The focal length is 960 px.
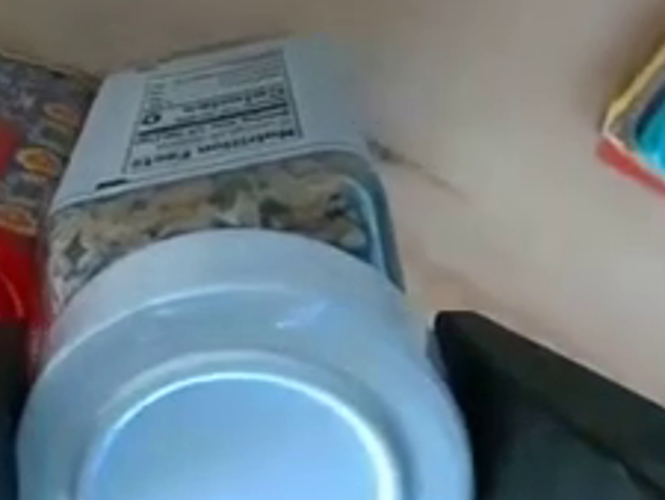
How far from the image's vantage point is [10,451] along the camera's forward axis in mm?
75

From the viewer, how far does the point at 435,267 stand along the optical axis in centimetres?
20.4

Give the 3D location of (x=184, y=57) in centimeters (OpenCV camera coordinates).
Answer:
(-2.6, -3.4, 16.7)

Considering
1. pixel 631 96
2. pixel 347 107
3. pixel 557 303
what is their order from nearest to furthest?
pixel 347 107 → pixel 631 96 → pixel 557 303

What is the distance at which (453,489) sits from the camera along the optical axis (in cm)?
8.9

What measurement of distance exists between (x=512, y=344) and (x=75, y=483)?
0.044 metres

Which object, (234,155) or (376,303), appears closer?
(376,303)

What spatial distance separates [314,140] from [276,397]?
4.4cm

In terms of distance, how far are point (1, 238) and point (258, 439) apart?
46mm

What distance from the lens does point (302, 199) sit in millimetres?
106

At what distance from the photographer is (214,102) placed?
0.134m

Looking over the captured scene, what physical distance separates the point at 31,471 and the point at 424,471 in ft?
0.115

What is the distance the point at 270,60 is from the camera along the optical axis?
154 millimetres

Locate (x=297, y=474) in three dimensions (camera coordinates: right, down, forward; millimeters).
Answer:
(-4, 20, 87)

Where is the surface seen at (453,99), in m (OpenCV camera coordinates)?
(0.022, -0.029, 0.190)

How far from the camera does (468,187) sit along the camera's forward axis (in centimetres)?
19.7

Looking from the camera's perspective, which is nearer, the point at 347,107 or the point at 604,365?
the point at 347,107

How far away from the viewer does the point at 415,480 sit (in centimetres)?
8.8

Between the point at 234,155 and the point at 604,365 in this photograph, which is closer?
the point at 234,155

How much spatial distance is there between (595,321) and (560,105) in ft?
0.157

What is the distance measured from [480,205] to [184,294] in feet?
0.406

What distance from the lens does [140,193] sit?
0.356 ft

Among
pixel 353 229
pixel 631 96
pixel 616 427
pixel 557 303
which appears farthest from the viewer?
pixel 557 303
